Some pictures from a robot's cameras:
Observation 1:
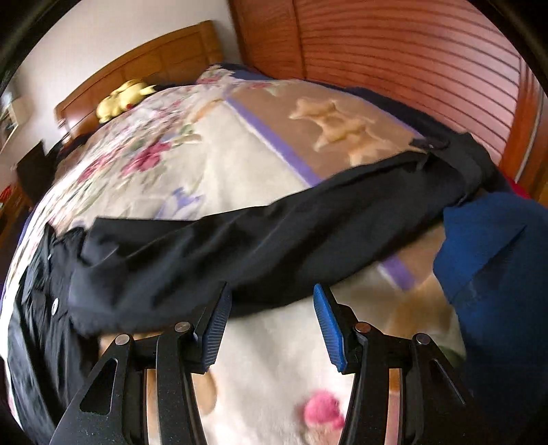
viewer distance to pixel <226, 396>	12.0 centimetres
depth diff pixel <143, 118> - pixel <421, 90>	51.5 centimetres
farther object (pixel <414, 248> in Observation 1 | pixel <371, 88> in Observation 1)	pixel <371, 88> in Observation 1
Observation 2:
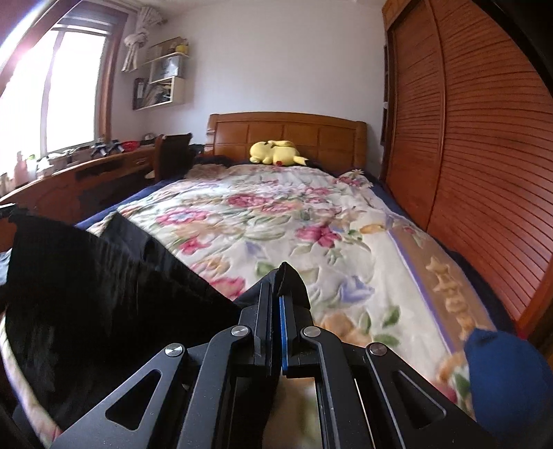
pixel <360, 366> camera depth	6.5 centimetres
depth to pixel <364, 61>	130.5 centimetres
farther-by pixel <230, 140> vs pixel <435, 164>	95.4 centimetres
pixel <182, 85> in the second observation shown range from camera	153.1 centimetres
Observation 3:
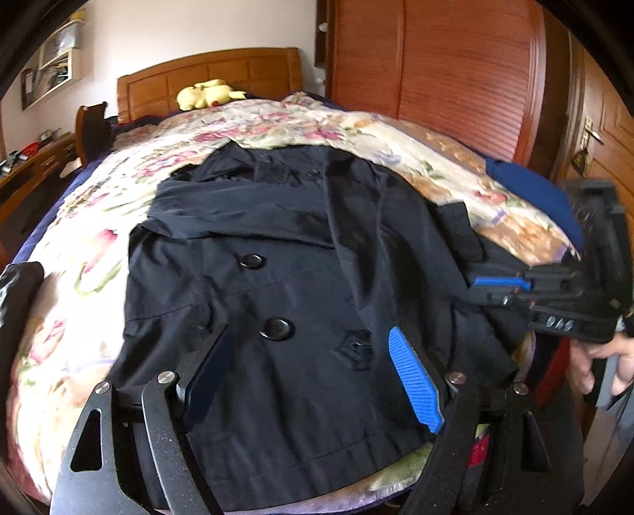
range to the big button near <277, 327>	18.0 centimetres
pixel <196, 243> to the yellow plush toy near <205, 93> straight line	145.5 centimetres
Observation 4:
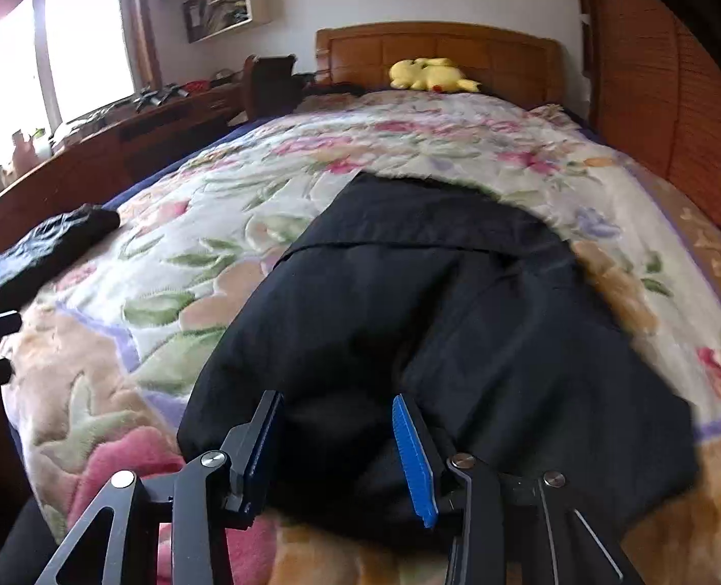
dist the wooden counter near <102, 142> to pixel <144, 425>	127.3 centimetres
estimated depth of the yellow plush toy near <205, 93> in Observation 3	113.9 centimetres
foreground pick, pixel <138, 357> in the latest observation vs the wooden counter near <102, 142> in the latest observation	pixel <138, 357> in the latest observation
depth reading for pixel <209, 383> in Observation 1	12.7 centimetres
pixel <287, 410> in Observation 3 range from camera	12.5 centimetres
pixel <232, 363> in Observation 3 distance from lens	15.1 centimetres
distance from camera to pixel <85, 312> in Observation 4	25.4 centimetres
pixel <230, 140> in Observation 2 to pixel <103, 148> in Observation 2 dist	108.4 centimetres
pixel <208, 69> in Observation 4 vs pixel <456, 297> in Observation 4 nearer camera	pixel <456, 297> in Observation 4
